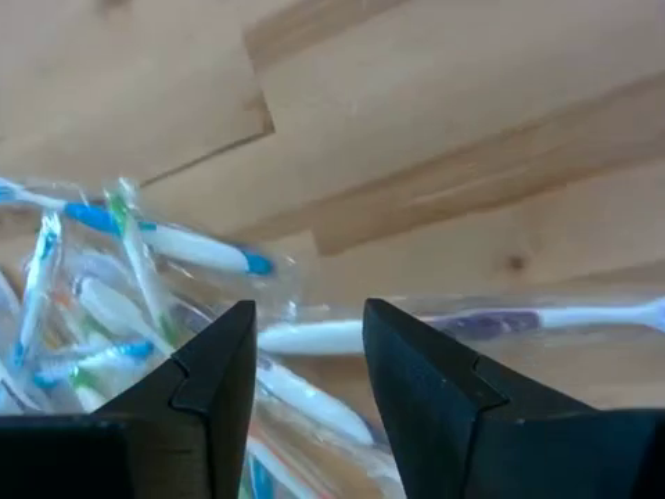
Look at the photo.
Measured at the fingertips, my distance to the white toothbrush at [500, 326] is 101 millimetres.
